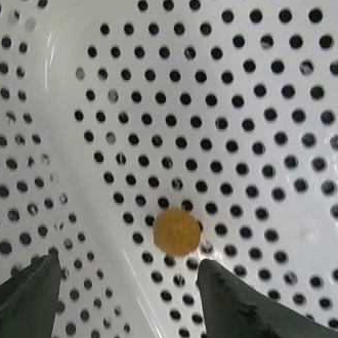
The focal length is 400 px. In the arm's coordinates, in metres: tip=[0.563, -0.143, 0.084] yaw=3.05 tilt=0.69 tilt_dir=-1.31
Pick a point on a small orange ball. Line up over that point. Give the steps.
Small orange ball: pixel (176, 230)
Spot straight below the gripper: (155, 235)
Error right in the picture ≈ 0.011 m
Error up in the picture ≈ 0.004 m
Picture right, in the arm's axes = (cos(yaw), sin(yaw)) = (cos(3.05), sin(3.05)) = (-0.996, 0.091)
Picture up, in the arm's axes = (-sin(yaw), cos(yaw)) = (-0.091, -0.996)
Move = error right × picture right + error up × picture up = 0.011 × (-0.996, 0.091) + 0.004 × (-0.091, -0.996) = (-0.011, -0.003) m
New position = tip + move = (0.563, -0.143) + (-0.011, -0.003) = (0.552, -0.146) m
Length of the move = √((-0.011)² + (-0.003)²) = 0.011 m
Lined up before moving (within 0.02 m)? 0.011 < 0.02, so yes
